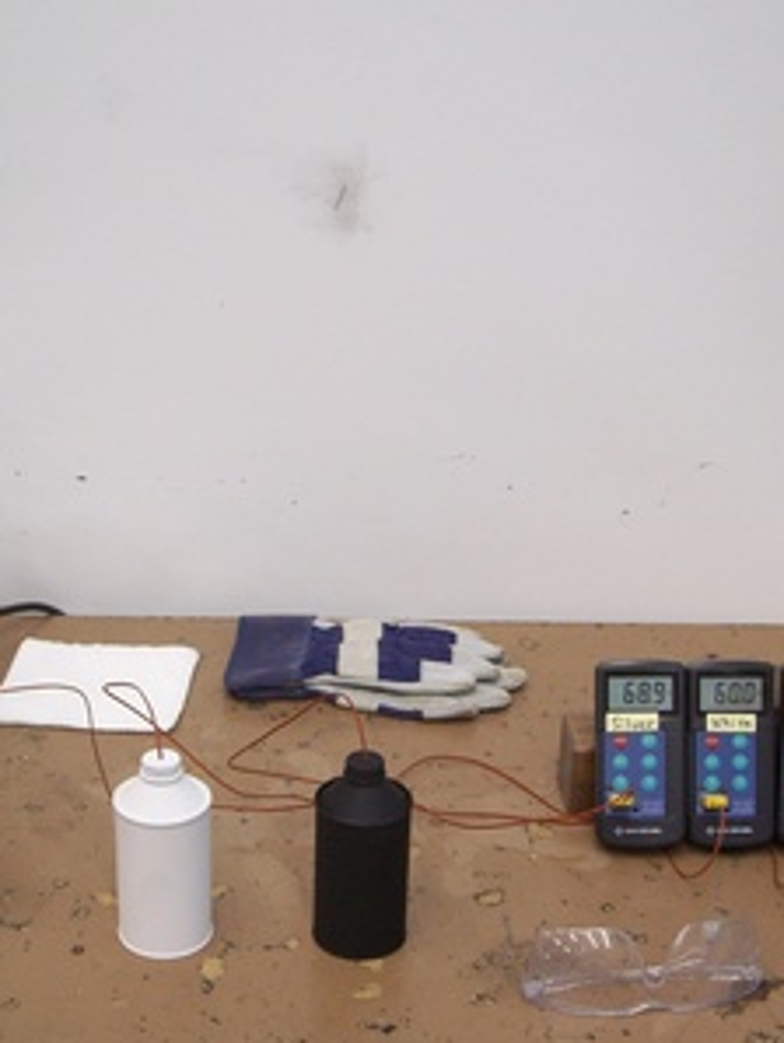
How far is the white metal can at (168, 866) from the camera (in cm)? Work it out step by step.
Endpoints: (162, 748), (163, 960)
Physical size: about 15.0 cm
Size in the image = sqrt((163 - 162)^2 + (960 - 748)^2) = 212 px
Focal length: about 1790 px
Depth = focal length * physical size / size in the image = 1790 * 15.0 / 212 = 126.7 cm
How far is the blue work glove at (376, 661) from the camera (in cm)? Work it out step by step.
Endpoints: (226, 661), (527, 680)
Physical size: about 27.7 cm
Size in the image = sqrt((527 - 226)^2 + (680 - 661)^2) = 302 px
Depth = focal length * physical size / size in the image = 1790 * 27.7 / 302 = 164.2 cm
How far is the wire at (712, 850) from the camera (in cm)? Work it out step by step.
Endpoints: (669, 868), (726, 817)
Physical size: about 5.9 cm
Size in the image = sqrt((726 - 669)^2 + (868 - 817)^2) = 76 px
Depth = focal length * physical size / size in the image = 1790 * 5.9 / 76 = 139.0 cm
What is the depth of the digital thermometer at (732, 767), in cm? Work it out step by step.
Endpoints: (731, 660), (731, 850)
Physical size: about 15.0 cm
Size in the image = 850 - 660 = 190 px
Depth = focal length * physical size / size in the image = 1790 * 15.0 / 190 = 141.3 cm
